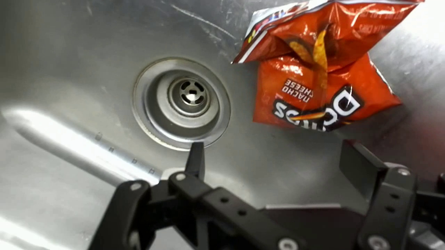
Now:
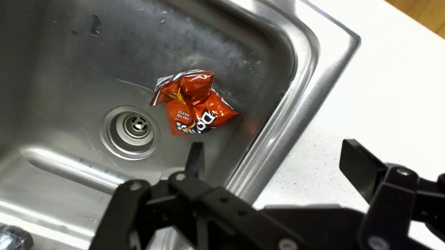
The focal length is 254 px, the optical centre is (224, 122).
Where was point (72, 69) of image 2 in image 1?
out of view
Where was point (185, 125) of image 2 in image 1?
[297, 112]
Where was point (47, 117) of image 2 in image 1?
[47, 62]
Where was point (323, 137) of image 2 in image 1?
out of view
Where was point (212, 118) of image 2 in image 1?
[355, 105]
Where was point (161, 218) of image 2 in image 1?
on the gripper
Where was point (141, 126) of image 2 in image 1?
[194, 97]
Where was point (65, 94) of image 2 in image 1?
[79, 23]
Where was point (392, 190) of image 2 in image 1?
on the gripper
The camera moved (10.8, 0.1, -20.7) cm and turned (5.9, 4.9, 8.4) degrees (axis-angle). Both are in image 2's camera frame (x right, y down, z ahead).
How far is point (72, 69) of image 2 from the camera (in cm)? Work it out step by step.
Same point in image 1: out of view, so can't triangulate
Estimated depth ≈ 44.3 cm
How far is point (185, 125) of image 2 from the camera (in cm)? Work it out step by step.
Same point in image 1: (297, 112)
Lens distortion: small
Corrected for the turn = (297, 112) rotated by (-5.9, -4.9, -8.4) degrees = (274, 129)
Disparity in x = 274 - 185 = 89 px
Pixels from centre = 274 - 224 = 50 px
Depth = (focal length × move right - pixels from centre × move ahead) / disparity = (254 × 10.8 - 50 × (-20.7)) / 89 = (2743.2 - (-1035)) / 89 = 3778.2 / 89 = 42.5 cm
